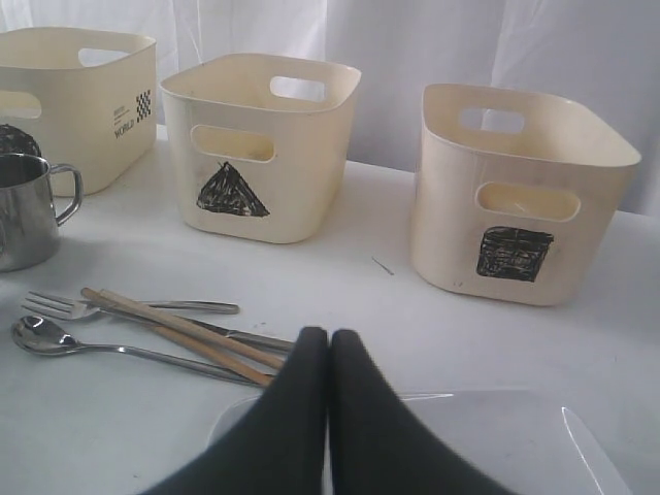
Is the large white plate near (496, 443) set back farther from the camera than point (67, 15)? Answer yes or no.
No.
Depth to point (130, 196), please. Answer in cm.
Around 59.9 cm.
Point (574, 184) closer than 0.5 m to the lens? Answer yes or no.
Yes.
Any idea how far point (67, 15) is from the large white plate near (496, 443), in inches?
Around 36.6 in.
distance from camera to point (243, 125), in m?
Around 0.447 m.
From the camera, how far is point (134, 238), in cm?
Around 51.8 cm.
